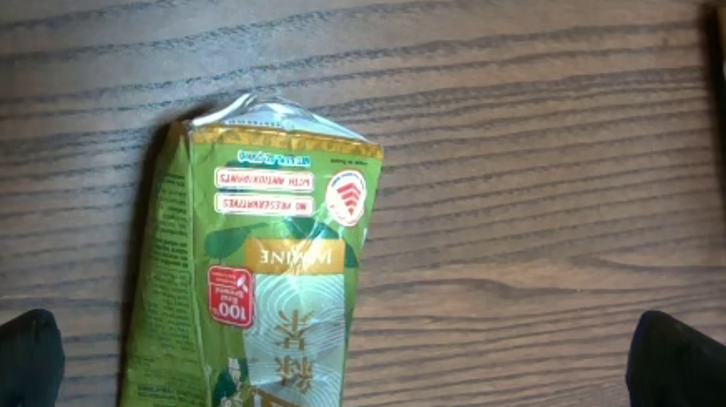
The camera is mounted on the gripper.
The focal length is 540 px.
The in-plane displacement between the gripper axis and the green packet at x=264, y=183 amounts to 1.7 centimeters to the left and 0.8 centimeters up.
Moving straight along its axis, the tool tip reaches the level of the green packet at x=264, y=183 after 4.3 centimeters.
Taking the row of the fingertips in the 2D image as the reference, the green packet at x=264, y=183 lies above it.
